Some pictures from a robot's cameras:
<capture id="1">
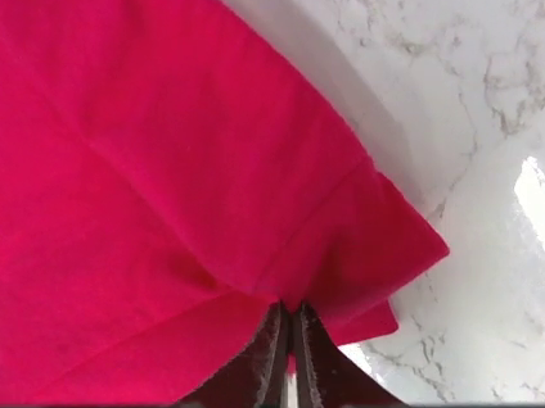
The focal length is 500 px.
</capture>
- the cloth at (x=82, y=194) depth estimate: 180 millimetres
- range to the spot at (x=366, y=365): 161 millimetres
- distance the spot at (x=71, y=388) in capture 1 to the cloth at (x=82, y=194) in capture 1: 74 millimetres
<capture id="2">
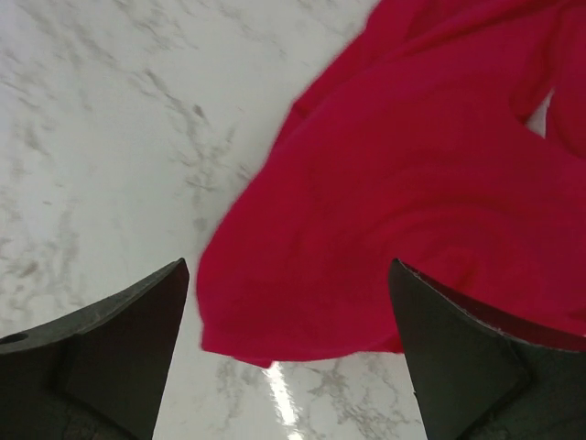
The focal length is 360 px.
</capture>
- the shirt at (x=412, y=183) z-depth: 287 millimetres
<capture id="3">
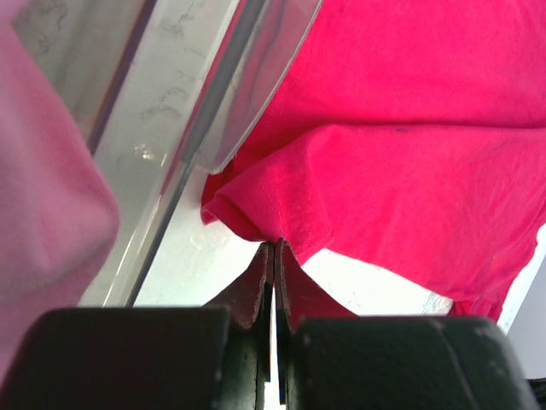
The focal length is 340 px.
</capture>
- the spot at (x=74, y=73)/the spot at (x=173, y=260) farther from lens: the spot at (x=173, y=260)
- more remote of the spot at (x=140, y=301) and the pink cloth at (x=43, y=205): the spot at (x=140, y=301)
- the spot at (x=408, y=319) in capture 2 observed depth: 125 millimetres
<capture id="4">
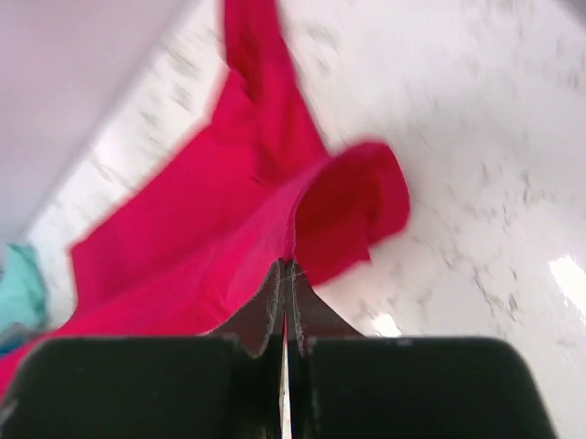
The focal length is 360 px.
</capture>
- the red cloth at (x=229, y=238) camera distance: 443 millimetres
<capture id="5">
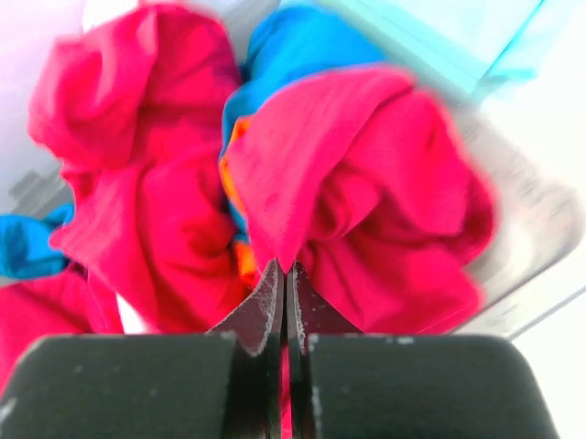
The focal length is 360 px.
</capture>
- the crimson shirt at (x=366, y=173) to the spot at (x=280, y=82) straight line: 90 millimetres
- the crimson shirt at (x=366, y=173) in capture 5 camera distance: 172 millimetres
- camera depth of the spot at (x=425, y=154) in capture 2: 288 millimetres
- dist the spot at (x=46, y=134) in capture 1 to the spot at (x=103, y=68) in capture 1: 40 millimetres
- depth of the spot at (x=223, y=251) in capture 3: 188 millimetres
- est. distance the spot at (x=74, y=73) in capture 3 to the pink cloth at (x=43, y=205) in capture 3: 50 millimetres
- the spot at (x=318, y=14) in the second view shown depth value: 337 millimetres
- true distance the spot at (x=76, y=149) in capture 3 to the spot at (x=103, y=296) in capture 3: 72 millimetres
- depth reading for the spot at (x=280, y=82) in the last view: 220 millimetres
